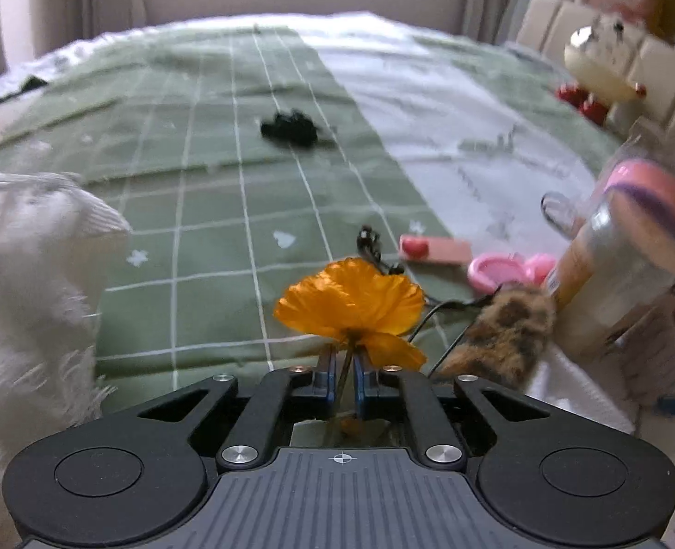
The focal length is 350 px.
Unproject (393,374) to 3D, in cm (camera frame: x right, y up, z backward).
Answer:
(1.7, -3.0, -10.1)

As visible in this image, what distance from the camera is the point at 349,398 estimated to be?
161 mm

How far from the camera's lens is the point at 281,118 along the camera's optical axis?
324 millimetres

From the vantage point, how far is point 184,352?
0.546 feet

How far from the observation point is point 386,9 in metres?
1.51

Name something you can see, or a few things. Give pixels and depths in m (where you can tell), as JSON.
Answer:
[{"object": "green checked bedspread", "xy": [210, 187], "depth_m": 0.256}, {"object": "clear bag", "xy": [636, 251]}, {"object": "pink box", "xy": [432, 248], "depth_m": 0.237}, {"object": "orange fabric flower", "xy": [354, 305], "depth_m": 0.145}, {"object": "pink mirror", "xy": [501, 272]}, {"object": "black scrunchie", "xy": [289, 129], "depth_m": 0.319}]

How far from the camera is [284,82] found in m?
0.42

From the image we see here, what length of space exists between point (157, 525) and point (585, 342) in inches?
9.50

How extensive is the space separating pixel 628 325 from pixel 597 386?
5.0 cm

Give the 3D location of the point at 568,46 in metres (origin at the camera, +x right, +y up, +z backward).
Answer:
(0.585, 0.579, -0.588)

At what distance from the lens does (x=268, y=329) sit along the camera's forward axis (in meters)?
0.18

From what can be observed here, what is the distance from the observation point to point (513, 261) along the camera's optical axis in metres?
0.24

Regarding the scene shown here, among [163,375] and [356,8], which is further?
[356,8]

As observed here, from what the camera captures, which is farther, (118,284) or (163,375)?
(118,284)

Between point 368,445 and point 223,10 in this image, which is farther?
point 223,10

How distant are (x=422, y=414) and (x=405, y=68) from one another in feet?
2.02

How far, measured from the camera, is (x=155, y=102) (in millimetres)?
352

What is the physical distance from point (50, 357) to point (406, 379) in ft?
0.40
